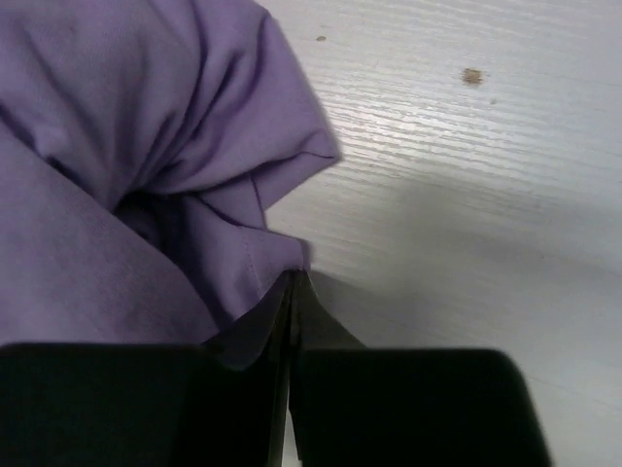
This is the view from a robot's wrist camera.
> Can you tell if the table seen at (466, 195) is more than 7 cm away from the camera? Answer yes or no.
yes
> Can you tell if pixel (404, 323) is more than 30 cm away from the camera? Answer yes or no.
no
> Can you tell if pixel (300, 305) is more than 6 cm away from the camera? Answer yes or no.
yes
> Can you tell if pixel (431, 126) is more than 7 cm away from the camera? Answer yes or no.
yes
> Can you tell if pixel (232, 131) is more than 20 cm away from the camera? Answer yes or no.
no
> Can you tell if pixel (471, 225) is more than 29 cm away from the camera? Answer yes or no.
no
